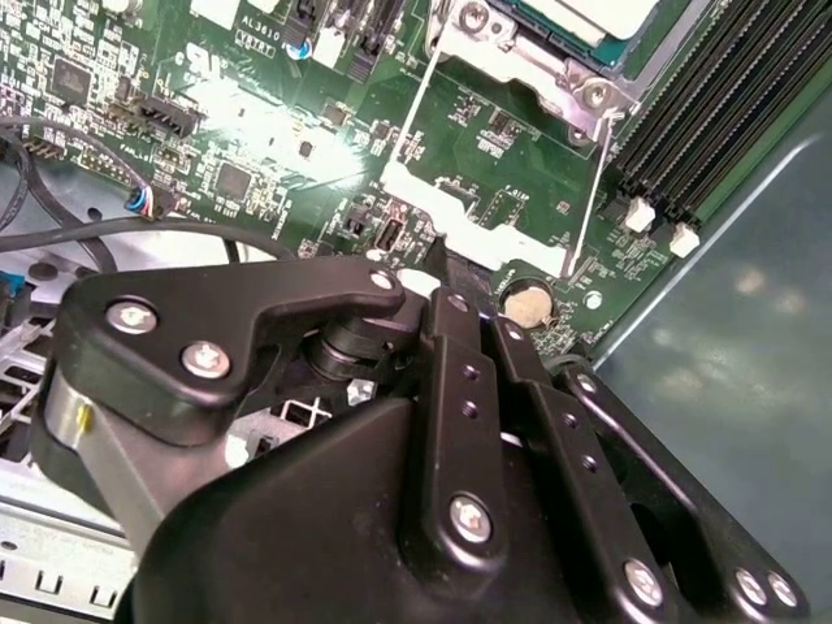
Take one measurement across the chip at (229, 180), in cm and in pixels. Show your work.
True span ≈ 1.1 cm
Edge pixels: (219, 175), (247, 189)
Span in pixels = √((247 - 219)² + (189 - 175)²) = 31 px
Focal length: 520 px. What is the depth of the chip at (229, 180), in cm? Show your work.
Distance = focal length · true span / span in pixels = 520 · 1.1 / 31 = 18.5 cm
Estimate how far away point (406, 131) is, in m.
0.18
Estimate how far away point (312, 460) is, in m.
0.07
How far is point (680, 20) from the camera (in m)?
0.16
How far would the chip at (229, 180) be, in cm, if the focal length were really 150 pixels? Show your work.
Distance = focal length · true span / span in pixels = 150 · 1.1 / 31 = 5.3 cm
